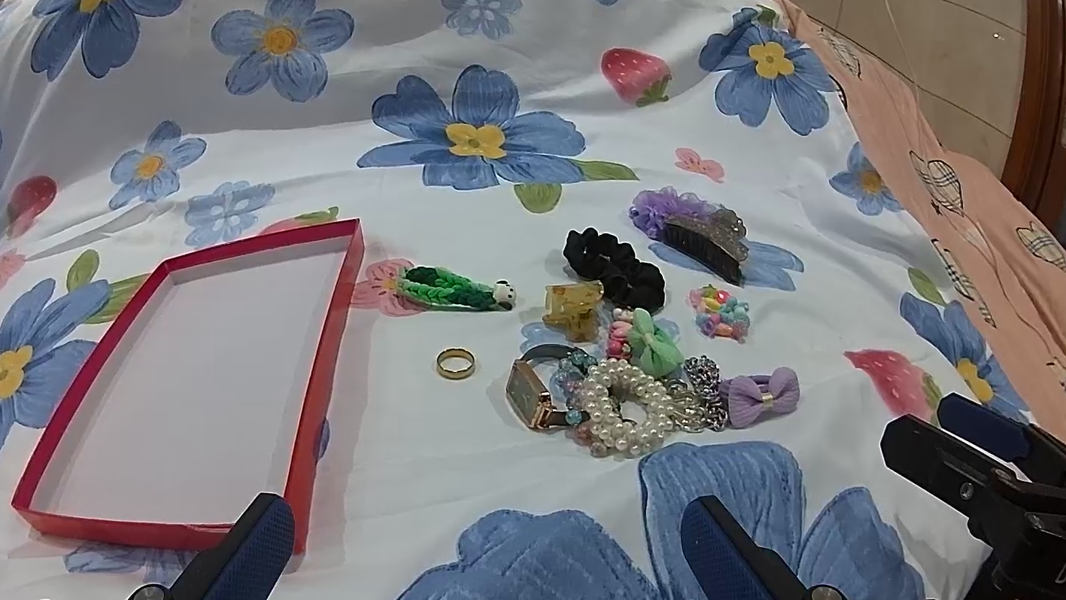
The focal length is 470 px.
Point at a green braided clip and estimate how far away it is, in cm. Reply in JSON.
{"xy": [454, 290], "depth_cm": 31.5}
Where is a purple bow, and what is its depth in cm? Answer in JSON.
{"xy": [762, 395], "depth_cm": 23.2}
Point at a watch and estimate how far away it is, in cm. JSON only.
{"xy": [533, 391], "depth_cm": 24.2}
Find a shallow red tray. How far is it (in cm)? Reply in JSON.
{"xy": [329, 354], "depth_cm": 26.6}
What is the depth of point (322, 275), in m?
0.361
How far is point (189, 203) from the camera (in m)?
0.431
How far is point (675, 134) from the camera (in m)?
0.588
